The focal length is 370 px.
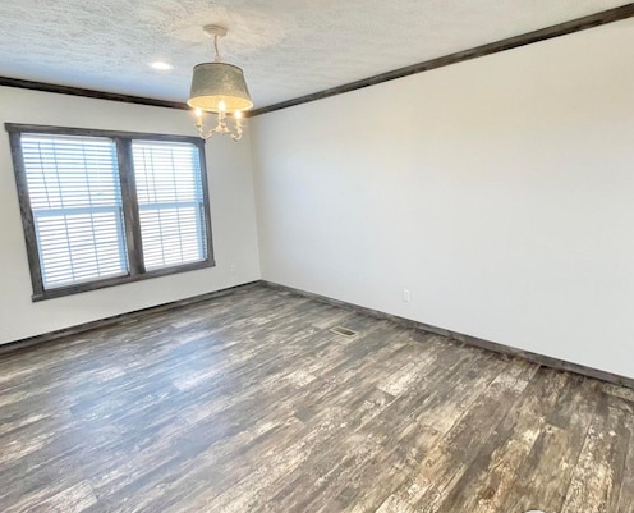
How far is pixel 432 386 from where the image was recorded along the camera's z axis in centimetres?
281

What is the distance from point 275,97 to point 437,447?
3979mm

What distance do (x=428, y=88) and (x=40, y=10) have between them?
9.56 ft

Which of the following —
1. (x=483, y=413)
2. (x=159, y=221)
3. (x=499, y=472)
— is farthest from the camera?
(x=159, y=221)

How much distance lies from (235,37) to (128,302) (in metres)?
3.27

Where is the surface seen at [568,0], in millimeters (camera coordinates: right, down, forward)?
(1558, -1588, 2150)

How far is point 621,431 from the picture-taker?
2.21 m

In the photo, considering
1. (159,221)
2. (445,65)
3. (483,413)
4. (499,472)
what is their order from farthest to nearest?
(159,221)
(445,65)
(483,413)
(499,472)

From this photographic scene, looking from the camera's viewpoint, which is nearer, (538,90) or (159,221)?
(538,90)

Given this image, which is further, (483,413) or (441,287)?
(441,287)

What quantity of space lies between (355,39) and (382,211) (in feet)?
5.70

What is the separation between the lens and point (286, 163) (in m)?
4.91

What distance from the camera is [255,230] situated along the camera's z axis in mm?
5636

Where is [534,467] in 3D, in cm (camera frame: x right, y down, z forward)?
(115, 110, 200)

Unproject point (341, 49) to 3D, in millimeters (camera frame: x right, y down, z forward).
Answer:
(206, -1693, 2898)

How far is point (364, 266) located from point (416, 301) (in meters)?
0.73

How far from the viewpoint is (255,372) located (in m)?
3.13

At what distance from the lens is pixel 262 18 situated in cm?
233

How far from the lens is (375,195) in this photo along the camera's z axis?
396 centimetres

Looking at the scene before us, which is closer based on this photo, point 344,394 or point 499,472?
point 499,472

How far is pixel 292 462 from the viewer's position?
7.02 ft

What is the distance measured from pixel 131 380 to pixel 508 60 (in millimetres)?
3957

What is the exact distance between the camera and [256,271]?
5752 mm
